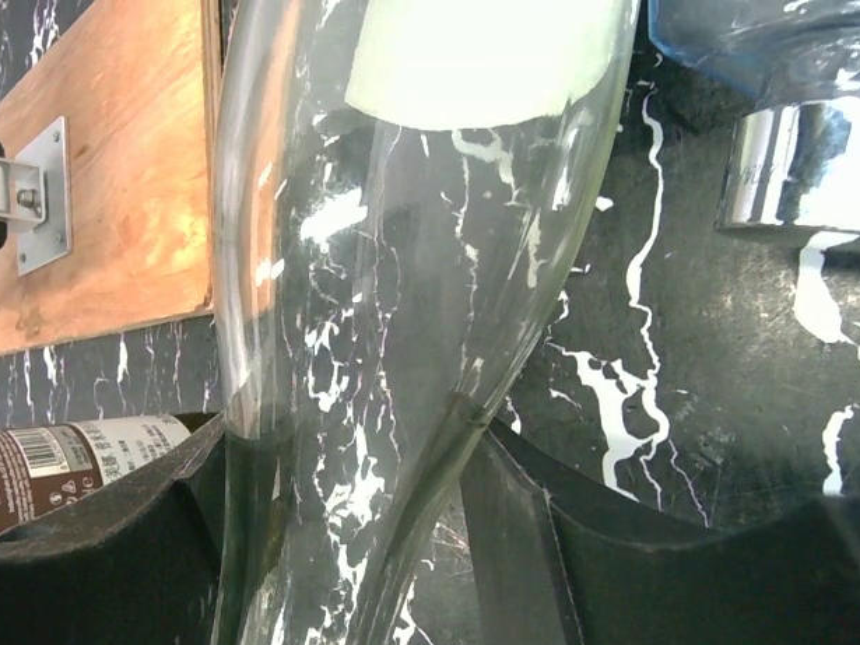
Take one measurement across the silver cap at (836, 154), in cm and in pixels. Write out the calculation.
True size ≈ 2.2 cm
Endpoints: (831, 230), (841, 99)
Apparent size = √((841 − 831)² + (230 − 99)²) = 131 px
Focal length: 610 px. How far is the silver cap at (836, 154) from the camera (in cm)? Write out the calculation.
Distance = focal length × true size ÷ apparent size = 610 × 2.2 ÷ 131 = 10.2 cm
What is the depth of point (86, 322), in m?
0.41
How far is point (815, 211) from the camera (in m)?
0.10
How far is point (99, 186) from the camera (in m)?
0.39
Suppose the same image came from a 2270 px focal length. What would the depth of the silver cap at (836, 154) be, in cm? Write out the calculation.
Distance = focal length × true size ÷ apparent size = 2270 × 2.2 ÷ 131 = 38.1 cm
